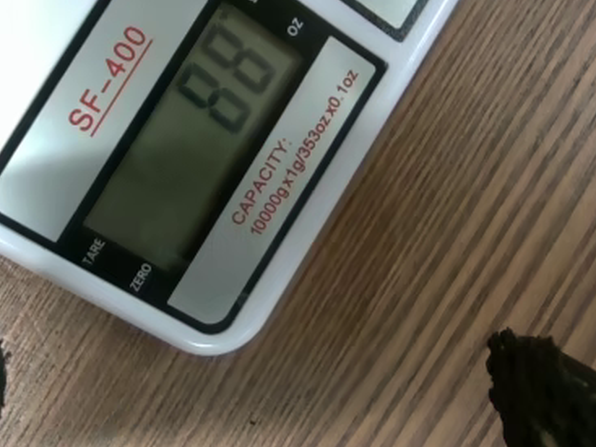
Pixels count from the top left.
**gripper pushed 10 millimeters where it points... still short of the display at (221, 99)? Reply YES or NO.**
YES.

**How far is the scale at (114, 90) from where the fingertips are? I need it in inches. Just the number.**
2.2

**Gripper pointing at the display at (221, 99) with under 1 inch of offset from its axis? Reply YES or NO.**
NO.

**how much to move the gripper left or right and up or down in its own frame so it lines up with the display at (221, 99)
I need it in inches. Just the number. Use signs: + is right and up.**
-0.3, 1.5

